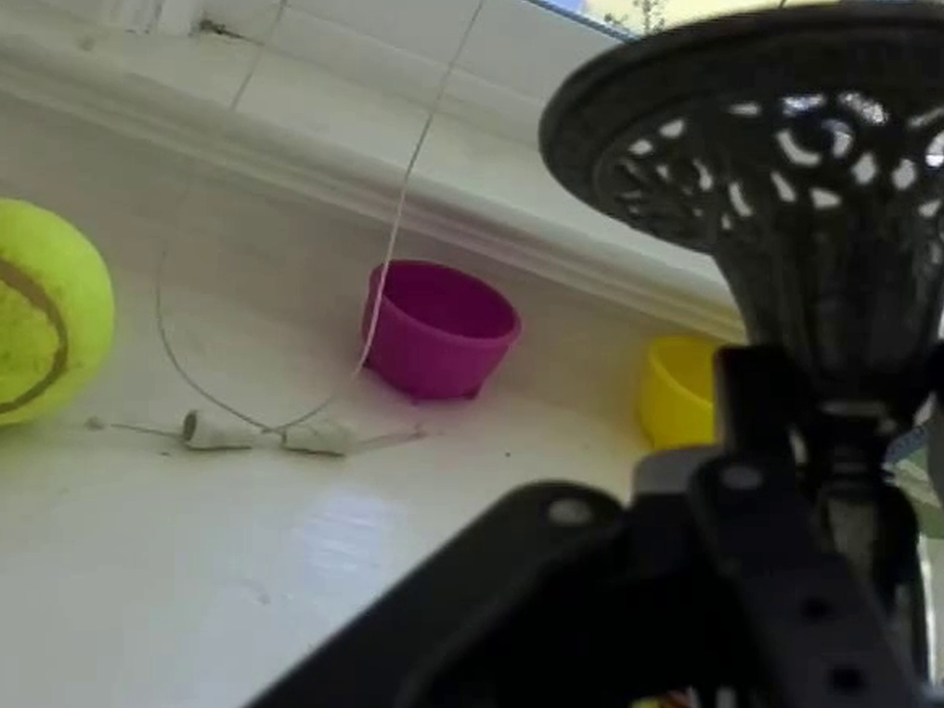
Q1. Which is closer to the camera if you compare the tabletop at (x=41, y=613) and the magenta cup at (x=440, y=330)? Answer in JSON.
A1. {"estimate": "tabletop"}

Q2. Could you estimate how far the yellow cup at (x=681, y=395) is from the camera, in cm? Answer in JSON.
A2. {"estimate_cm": 47.7}

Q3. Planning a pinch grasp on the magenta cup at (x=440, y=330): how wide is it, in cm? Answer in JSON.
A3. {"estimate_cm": 5.9}

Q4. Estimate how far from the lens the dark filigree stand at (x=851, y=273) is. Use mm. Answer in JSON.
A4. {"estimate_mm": 148}

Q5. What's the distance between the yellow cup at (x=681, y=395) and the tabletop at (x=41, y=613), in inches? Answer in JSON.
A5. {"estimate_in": 9.9}

